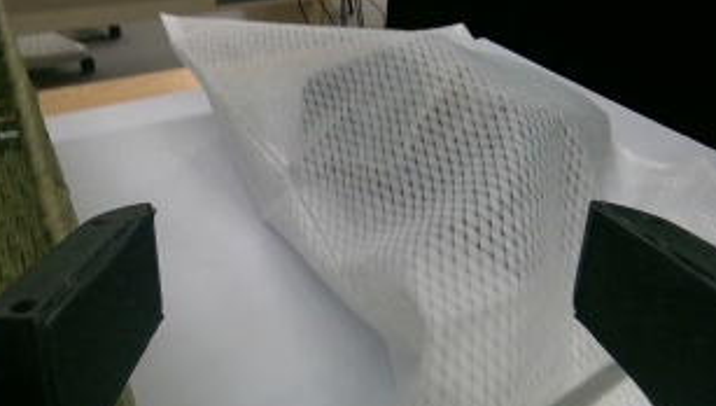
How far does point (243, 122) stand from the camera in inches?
12.31

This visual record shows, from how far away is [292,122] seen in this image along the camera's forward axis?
0.30 m

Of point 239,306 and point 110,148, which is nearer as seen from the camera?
point 239,306

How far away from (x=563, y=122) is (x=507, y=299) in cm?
9.1

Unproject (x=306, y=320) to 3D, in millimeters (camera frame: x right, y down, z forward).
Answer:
(-29, 66, 283)

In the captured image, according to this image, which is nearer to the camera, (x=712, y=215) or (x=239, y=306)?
(x=239, y=306)

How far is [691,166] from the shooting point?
45.9cm

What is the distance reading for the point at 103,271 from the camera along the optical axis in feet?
0.24

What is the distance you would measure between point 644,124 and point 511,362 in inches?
15.58

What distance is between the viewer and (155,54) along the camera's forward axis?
1.81 metres

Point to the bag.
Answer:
(448, 187)

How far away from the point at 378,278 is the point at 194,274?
122mm

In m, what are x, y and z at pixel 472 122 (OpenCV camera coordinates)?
(0.055, -0.039, 0.251)

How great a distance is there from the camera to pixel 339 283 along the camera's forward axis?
266 millimetres

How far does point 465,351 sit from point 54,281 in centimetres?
18.2

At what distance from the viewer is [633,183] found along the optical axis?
43.2cm

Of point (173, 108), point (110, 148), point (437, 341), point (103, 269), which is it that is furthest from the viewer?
point (173, 108)

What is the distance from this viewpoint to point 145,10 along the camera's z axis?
52.87 inches
